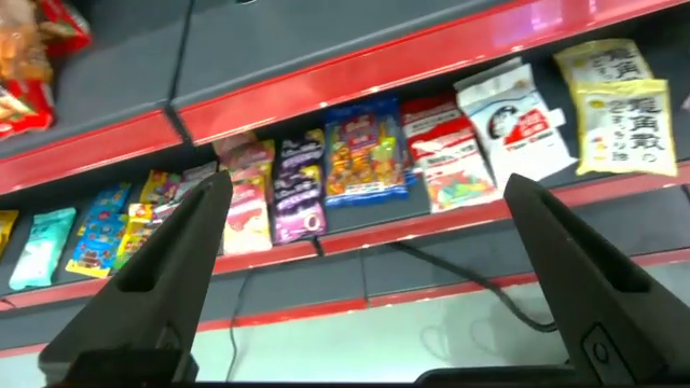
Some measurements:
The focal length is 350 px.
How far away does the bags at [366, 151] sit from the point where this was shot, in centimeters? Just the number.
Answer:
72.0
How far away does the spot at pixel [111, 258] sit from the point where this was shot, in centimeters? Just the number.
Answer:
82.8
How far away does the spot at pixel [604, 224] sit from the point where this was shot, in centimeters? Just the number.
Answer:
93.3
